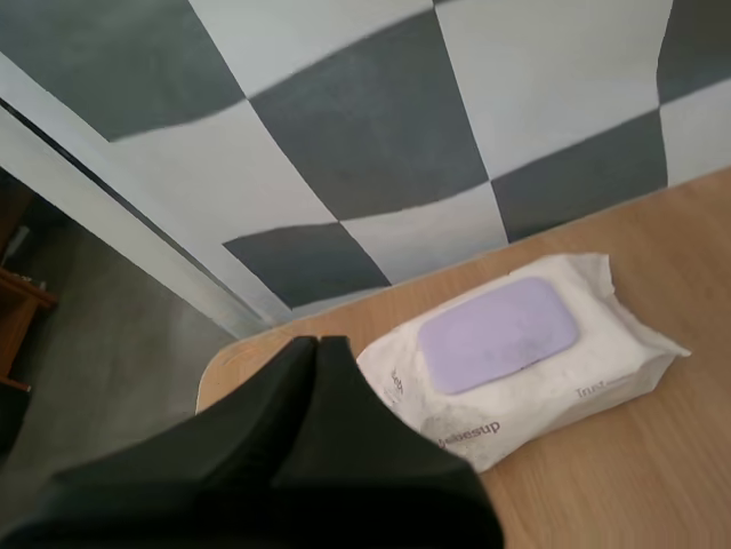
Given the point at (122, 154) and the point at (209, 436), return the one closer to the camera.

the point at (209, 436)

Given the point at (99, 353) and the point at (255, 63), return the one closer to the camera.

the point at (255, 63)

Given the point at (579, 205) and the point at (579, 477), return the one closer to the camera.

the point at (579, 477)

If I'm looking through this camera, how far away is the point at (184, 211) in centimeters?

42.0 centimetres

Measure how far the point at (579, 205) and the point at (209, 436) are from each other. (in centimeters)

42.7 centimetres

